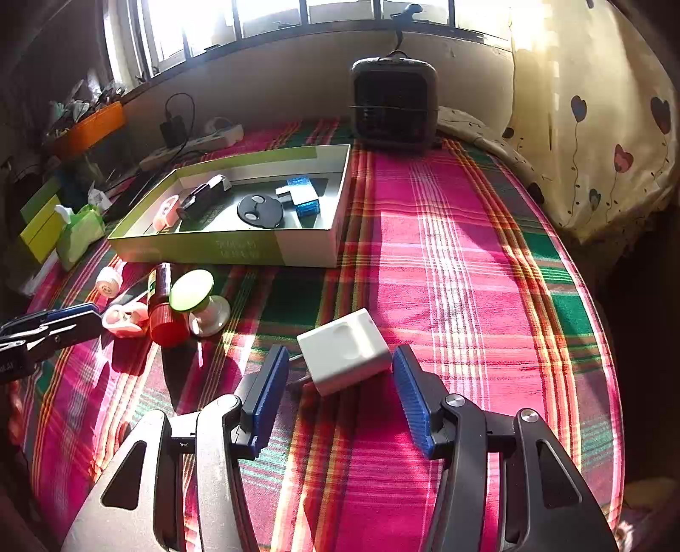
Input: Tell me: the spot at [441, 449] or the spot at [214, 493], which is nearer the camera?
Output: The spot at [214, 493]
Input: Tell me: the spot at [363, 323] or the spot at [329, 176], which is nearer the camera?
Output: The spot at [363, 323]
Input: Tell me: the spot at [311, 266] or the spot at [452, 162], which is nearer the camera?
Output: The spot at [311, 266]
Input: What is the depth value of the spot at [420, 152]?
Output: Approximately 31.2 cm
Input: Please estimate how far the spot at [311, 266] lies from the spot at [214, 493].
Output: Approximately 15.7 cm
